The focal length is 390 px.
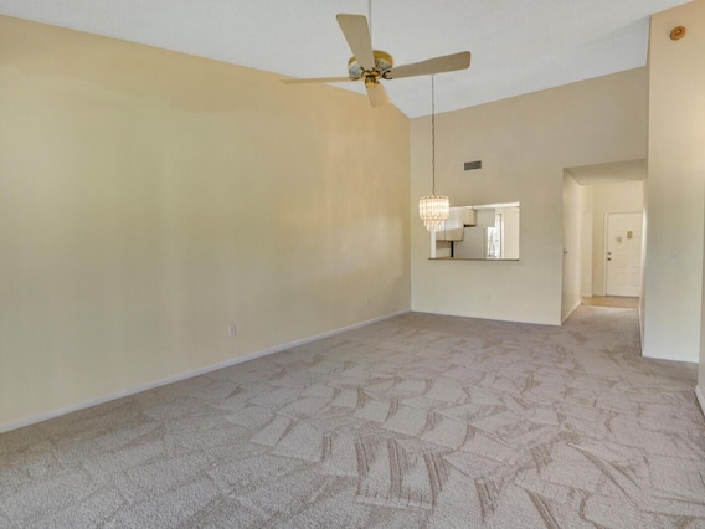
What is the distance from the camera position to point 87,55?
10.0 ft

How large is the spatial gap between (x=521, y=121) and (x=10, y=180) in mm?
6252

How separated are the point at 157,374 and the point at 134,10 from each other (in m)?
3.10

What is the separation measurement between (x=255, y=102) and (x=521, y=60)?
3.30 metres

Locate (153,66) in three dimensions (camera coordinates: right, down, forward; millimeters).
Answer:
(-1828, -1813, 3456)

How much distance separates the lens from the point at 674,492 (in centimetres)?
204

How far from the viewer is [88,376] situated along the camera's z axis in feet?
10.2

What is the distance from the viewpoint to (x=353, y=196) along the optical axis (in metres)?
5.75

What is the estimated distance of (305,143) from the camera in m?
4.94

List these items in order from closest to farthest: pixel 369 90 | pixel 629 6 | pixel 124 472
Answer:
pixel 124 472, pixel 369 90, pixel 629 6

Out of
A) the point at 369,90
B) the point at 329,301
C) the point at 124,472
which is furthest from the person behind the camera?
the point at 329,301

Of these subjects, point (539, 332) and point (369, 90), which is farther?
point (539, 332)

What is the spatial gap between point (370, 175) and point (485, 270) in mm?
2486

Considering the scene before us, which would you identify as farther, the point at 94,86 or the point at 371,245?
the point at 371,245

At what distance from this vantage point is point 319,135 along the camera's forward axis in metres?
5.13

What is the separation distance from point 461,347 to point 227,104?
153 inches

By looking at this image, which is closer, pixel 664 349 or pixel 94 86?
pixel 94 86

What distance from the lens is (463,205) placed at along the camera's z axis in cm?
662

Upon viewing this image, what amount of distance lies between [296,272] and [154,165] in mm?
2039

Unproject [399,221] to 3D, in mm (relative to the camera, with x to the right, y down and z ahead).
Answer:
(815, -762, 6882)

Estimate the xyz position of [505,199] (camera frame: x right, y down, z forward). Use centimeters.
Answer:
(242, -104, 622)

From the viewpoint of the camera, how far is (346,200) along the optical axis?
5.63m

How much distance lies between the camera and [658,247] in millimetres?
4284
